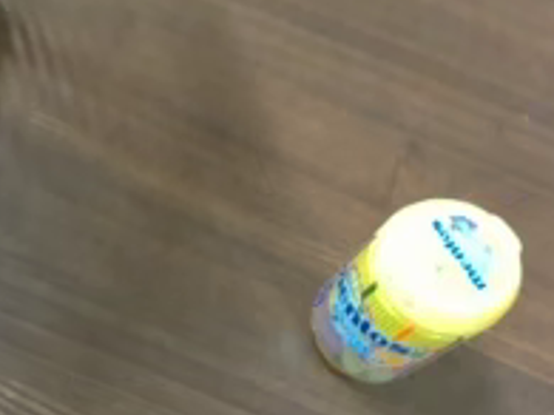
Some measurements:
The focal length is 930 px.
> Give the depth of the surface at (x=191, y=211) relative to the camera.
46.6 centimeters.
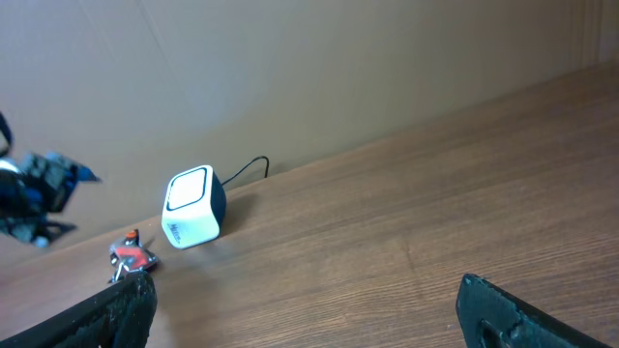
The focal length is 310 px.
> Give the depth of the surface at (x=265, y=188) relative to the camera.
60.5 centimeters.
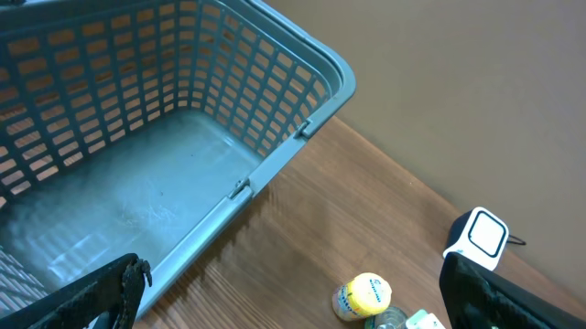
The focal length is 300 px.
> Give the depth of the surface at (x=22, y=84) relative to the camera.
32.0 centimeters.
